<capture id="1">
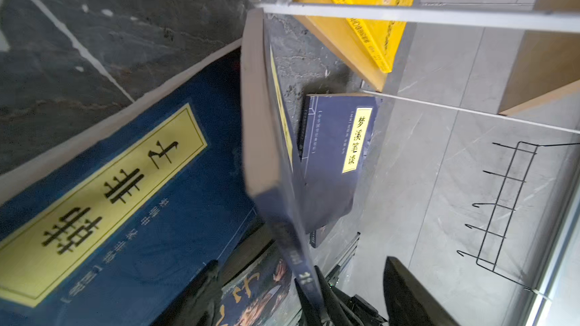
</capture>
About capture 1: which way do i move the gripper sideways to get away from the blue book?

Right

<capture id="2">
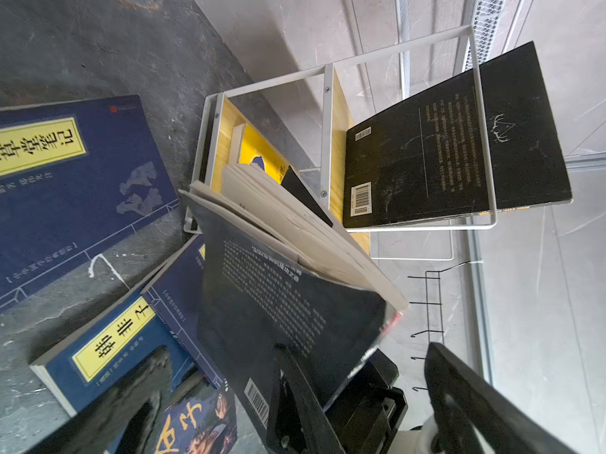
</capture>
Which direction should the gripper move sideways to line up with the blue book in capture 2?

Left

